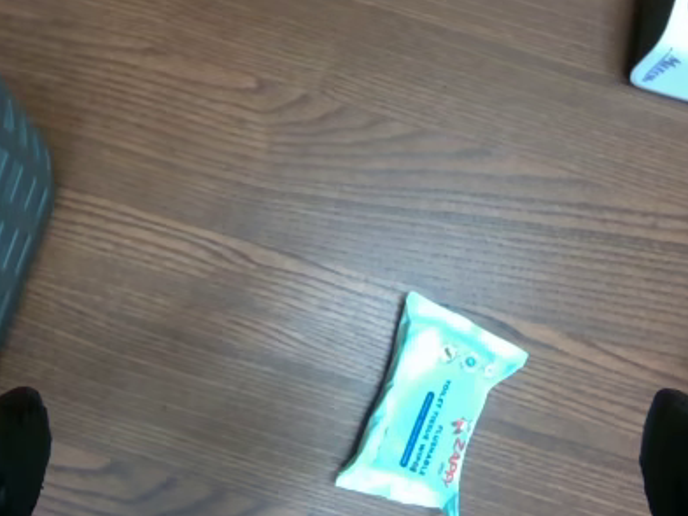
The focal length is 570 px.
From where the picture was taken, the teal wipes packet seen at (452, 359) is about 37.3cm away.
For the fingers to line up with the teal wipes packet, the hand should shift 7.5cm right.
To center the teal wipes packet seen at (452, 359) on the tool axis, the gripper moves 7.5cm right and 17.4cm down.
